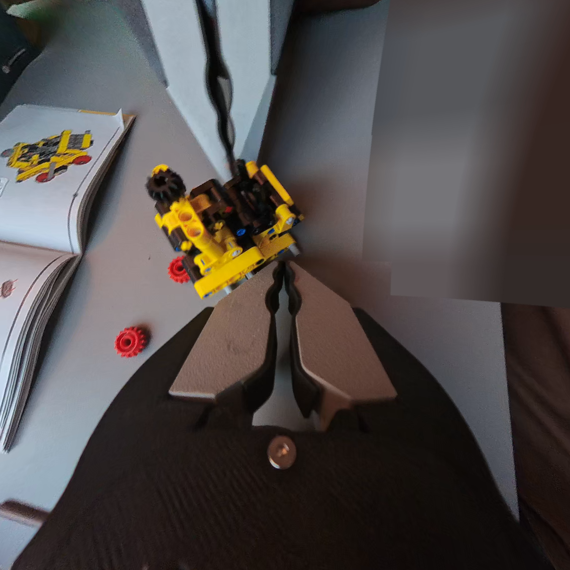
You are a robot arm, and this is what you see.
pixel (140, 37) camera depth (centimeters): 11.8
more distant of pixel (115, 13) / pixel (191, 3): pixel (115, 13)
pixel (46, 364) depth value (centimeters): 14.7
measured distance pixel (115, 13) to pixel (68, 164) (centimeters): 17.0
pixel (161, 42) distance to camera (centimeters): 11.9
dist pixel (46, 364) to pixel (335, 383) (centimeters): 18.1
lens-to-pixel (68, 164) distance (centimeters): 16.8
